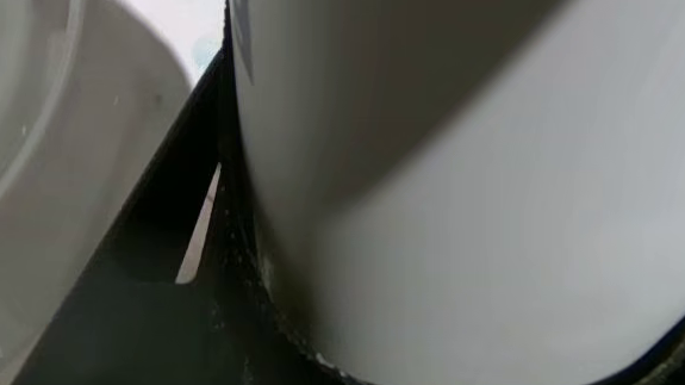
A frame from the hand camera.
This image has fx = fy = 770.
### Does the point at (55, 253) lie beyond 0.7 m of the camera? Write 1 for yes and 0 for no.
0

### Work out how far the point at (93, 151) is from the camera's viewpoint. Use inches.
12.8 in.

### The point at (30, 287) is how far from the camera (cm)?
31.5 cm.

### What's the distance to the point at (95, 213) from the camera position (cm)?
32.3 cm.

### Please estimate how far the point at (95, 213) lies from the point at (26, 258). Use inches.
1.2 in.

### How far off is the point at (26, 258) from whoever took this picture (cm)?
31.5 cm.

